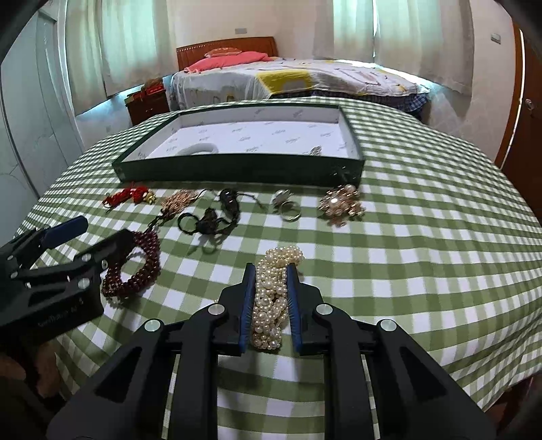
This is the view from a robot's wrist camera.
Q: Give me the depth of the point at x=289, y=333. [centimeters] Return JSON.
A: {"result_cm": 10.9}
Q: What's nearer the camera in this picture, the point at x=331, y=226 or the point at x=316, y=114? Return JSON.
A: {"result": "point at x=331, y=226"}
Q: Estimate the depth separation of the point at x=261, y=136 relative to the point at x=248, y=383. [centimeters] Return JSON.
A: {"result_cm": 21.9}
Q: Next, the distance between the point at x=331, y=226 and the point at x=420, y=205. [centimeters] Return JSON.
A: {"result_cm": 11.1}
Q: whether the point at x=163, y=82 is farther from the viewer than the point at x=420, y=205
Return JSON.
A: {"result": true}
